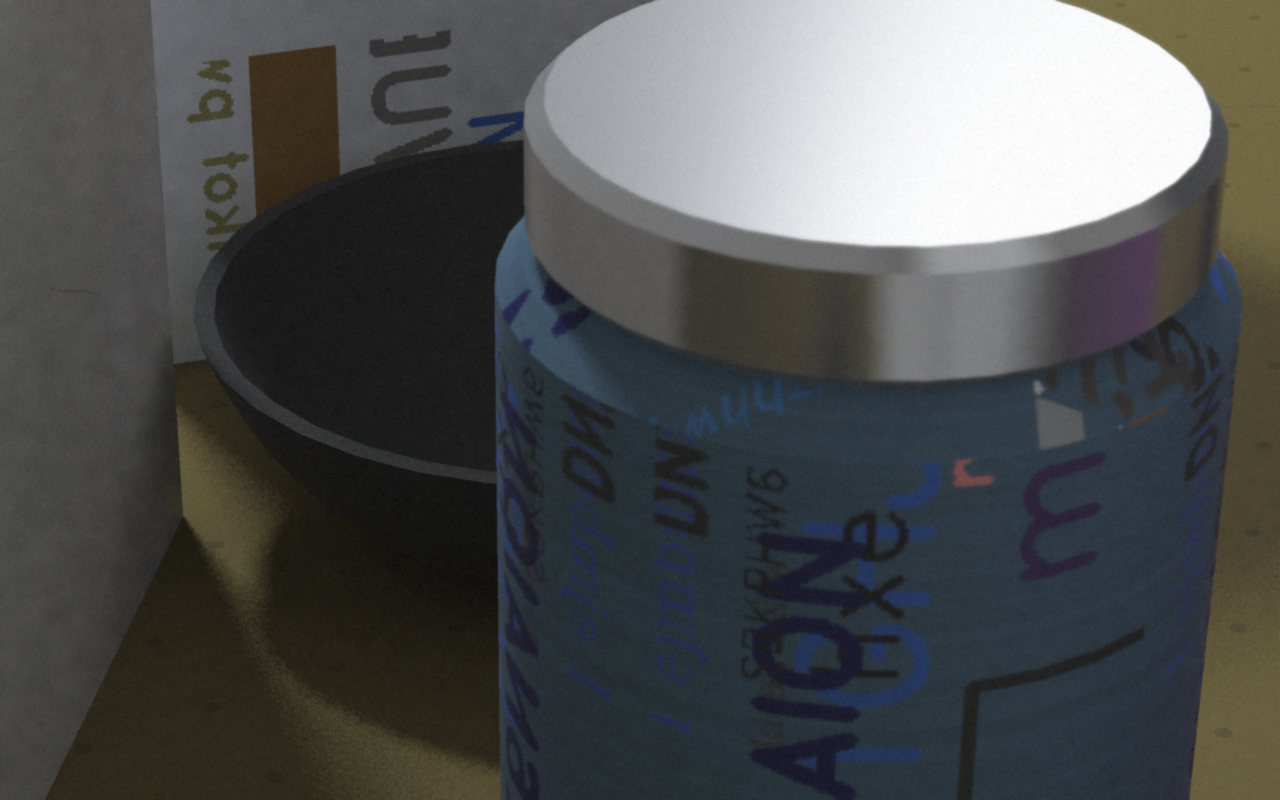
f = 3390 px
[request] Estimate depth: the jar at pixel <861, 407>. Answer in meters.
[reply] 0.315 meters
[request] Estimate depth: point <1114, 456>. Answer in meters.
[reply] 0.321 meters
[request] Estimate depth: point <567, 164>. Answer in meters.
[reply] 0.325 meters
[request] Estimate depth: point <490, 483>. Answer in meters.
[reply] 0.453 meters
[request] Estimate depth: point <210, 353>. Answer in meters.
[reply] 0.484 meters
[request] Estimate depth: point <1005, 720>. Answer in meters.
[reply] 0.331 meters
[request] Guess how far point <983, 588> is from the lens. Answer in meters.
[reply] 0.322 meters
[request] How far back from the lens is point <1118, 30> (meters)?
[reply] 0.353 meters
